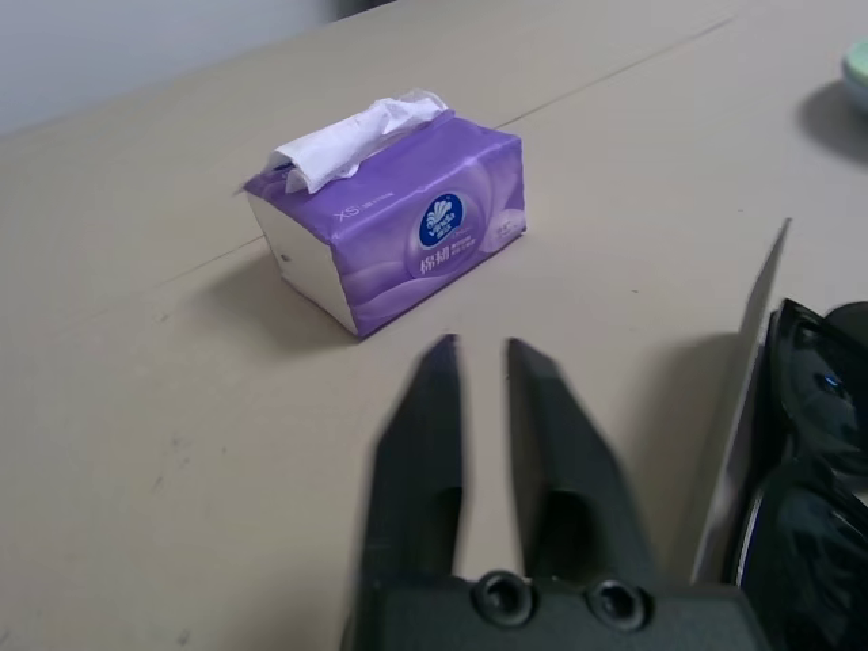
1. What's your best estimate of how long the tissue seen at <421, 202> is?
14.3 centimeters
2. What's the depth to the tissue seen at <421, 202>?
24.5 centimeters
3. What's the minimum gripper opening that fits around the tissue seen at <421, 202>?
9.5 centimeters
